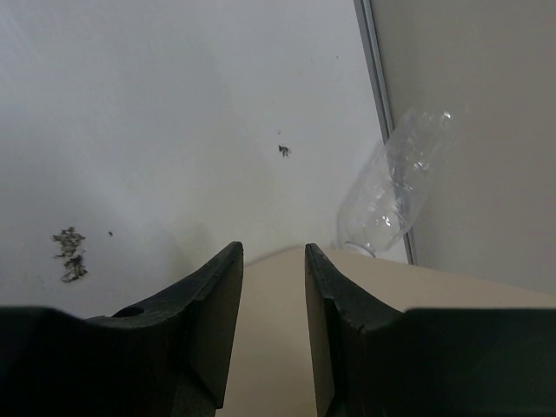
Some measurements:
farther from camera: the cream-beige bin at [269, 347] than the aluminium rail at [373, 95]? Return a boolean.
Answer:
False
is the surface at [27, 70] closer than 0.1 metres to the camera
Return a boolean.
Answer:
False
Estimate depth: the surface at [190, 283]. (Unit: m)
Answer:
0.096 metres
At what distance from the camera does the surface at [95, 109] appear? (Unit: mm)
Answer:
177 millimetres
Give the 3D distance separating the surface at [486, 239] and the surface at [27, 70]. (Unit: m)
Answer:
0.494 metres
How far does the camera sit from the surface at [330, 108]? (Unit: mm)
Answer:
314 millimetres
